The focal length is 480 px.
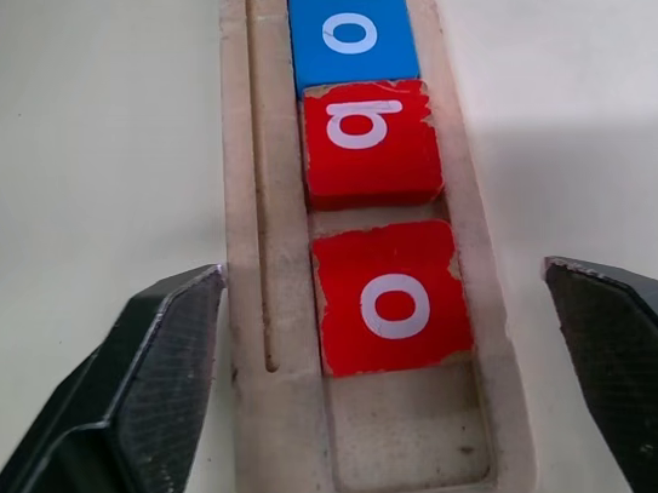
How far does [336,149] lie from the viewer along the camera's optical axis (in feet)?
0.37

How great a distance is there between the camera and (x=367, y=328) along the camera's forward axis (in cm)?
10.0

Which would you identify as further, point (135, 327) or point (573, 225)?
point (573, 225)

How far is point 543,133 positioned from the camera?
12.7 cm

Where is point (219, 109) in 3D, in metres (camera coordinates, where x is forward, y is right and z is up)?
(0.129, -0.029, 0.037)

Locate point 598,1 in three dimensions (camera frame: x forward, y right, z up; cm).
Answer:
(14.3, 8.3, 7.5)

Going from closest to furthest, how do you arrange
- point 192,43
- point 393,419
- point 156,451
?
point 156,451, point 393,419, point 192,43

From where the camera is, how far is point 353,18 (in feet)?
0.41

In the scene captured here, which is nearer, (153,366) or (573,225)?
(153,366)

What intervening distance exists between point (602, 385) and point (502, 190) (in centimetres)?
5.7

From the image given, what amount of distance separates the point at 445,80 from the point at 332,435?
93 mm

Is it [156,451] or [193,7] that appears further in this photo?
[193,7]

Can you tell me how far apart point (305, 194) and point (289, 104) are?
0.084 feet

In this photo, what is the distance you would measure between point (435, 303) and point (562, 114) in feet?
0.23

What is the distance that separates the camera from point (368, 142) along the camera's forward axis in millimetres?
114

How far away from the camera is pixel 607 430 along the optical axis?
7.9 centimetres

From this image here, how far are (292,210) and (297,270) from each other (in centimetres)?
1.5

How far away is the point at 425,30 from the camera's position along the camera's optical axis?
13.1cm

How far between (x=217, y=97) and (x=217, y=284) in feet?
0.19

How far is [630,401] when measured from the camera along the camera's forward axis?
0.237 feet

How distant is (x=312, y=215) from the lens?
0.376 feet

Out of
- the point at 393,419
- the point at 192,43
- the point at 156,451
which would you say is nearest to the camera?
the point at 156,451

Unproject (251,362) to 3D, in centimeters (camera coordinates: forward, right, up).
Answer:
(10.5, -1.7, -2.5)
